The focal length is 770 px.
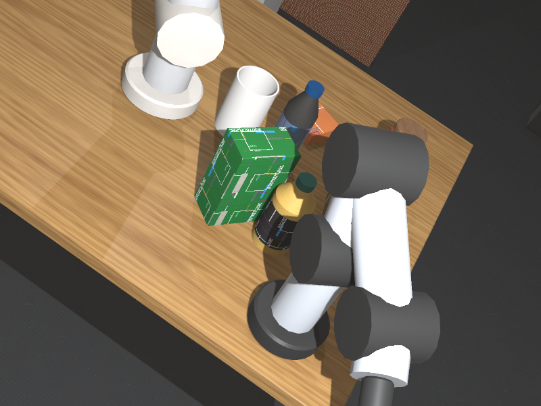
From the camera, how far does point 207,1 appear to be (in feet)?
3.94

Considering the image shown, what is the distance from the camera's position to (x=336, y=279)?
985 millimetres

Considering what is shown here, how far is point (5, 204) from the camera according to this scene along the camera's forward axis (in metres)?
1.12

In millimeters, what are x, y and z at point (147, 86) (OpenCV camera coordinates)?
(-212, -200, 1321)

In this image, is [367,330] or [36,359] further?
[36,359]

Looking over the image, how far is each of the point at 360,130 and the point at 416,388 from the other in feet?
5.35

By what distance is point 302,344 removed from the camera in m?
1.09

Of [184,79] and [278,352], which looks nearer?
[278,352]

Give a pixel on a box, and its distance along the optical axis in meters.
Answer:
[245,174], 1.141 meters

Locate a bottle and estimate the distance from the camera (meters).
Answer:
(284,214), 1.163 meters

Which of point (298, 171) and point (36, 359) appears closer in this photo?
point (298, 171)

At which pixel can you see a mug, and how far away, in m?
(247, 102), 1.305 m

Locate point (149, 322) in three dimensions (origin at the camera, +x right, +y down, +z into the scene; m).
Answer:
(-0.337, 0.334, 2.153)

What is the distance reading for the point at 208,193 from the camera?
1.20 metres

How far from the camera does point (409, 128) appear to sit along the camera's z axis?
1376 millimetres

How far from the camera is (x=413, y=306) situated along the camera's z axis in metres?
0.95

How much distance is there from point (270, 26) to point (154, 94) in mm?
446

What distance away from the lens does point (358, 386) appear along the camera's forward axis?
2.29m

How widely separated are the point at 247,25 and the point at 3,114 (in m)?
0.61

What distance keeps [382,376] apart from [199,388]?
4.035 ft
